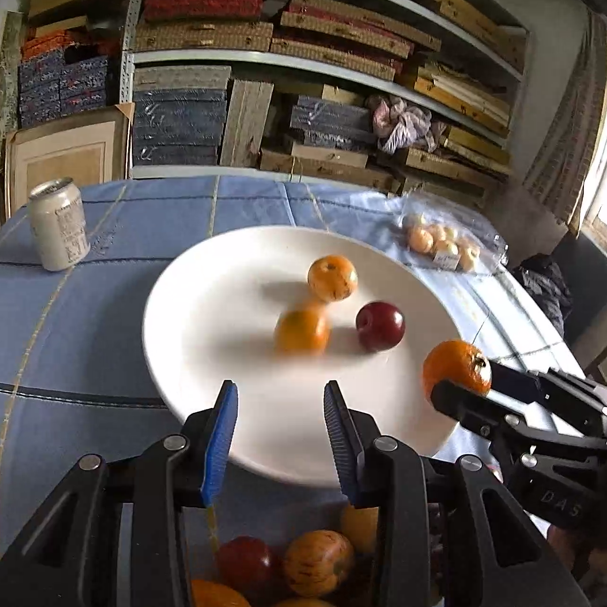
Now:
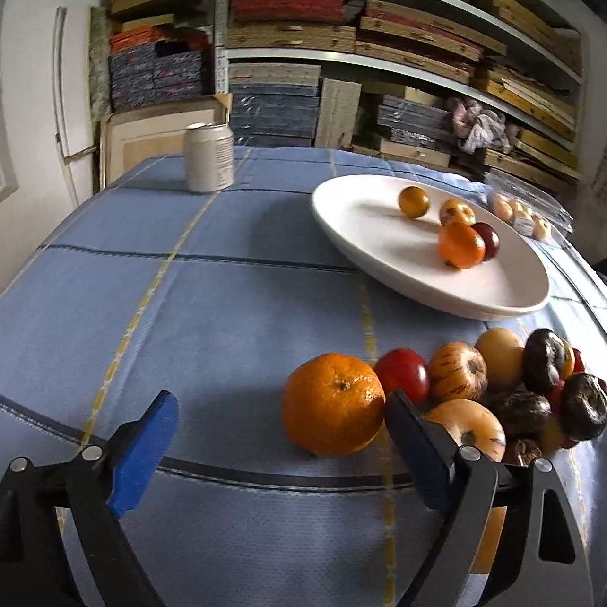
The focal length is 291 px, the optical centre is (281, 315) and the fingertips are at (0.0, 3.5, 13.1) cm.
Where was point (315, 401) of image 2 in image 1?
out of view
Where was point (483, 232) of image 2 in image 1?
[381, 315]
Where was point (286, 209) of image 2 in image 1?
[135, 292]
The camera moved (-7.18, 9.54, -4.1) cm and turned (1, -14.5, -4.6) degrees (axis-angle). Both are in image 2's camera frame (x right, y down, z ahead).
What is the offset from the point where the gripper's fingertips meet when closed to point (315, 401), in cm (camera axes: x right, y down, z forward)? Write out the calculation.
In image 1: out of view, so can't triangulate
Depth ≈ 10.7 cm
Right of the camera = (x - centre x) × depth / focal length = (315 - 281) × 10.7 / 291 = 1.3 cm
Down from the camera = (y - centre y) × depth / focal length = (401 - 315) × 10.7 / 291 = 3.2 cm
Offset = (right, down, depth) - fingertips = (1.3, 3.2, 10.7) - (0.0, 3.5, 13.1) = (1.3, -0.3, -2.4) cm
Between the fingers? yes
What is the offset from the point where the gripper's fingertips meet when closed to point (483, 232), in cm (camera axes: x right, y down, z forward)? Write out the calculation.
In image 1: (381, 315)
Lens distortion: too large to triangulate
Depth ≈ 22.8 cm
Right of the camera ≈ 20.0 cm
Down from the camera ≈ -8.2 cm
Offset = (right, down, depth) - fingertips = (20.0, -8.2, 22.8) - (0.0, 3.5, 13.1) = (20.0, -11.7, 9.7) cm
Between the fingers? no
